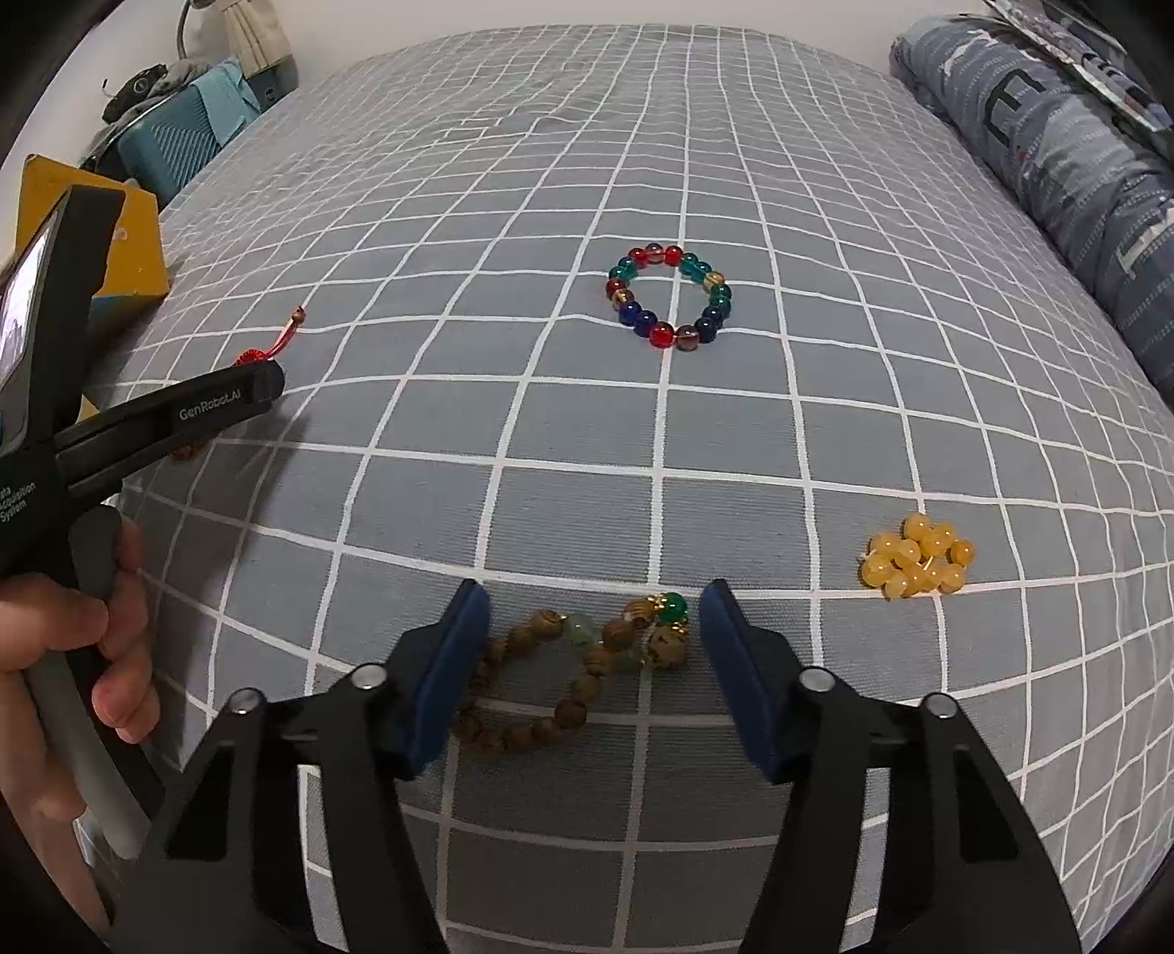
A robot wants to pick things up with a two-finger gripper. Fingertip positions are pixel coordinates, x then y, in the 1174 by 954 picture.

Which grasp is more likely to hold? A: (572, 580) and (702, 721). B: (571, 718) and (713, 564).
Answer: A

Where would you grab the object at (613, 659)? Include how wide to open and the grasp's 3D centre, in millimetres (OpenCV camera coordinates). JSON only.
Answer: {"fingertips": [[595, 599], [656, 704]], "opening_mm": 33, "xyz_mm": [7, 45, 111]}

